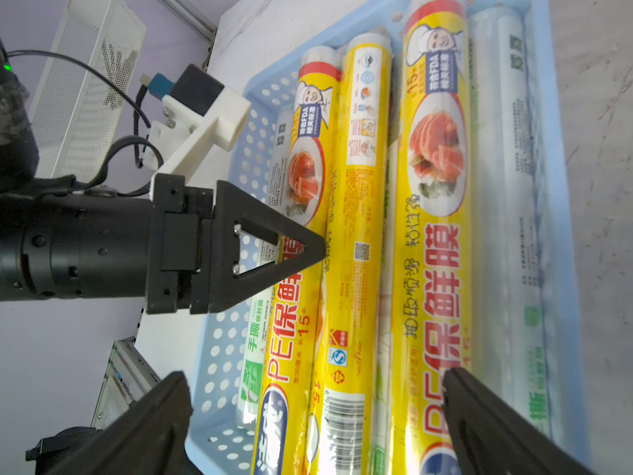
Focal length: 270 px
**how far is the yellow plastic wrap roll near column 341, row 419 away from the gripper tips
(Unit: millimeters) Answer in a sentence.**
The yellow plastic wrap roll near column 341, row 419 is 80 millimetres away.

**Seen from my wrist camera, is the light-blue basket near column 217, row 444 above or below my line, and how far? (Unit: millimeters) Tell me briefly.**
Go 162 millimetres down.

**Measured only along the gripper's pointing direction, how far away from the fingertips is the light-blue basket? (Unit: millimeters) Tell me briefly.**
About 63 millimetres, forward only.

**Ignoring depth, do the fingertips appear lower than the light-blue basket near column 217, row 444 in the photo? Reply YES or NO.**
NO.

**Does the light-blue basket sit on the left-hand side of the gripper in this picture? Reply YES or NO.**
YES

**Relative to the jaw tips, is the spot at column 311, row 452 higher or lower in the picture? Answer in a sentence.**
The spot at column 311, row 452 is lower in the picture.

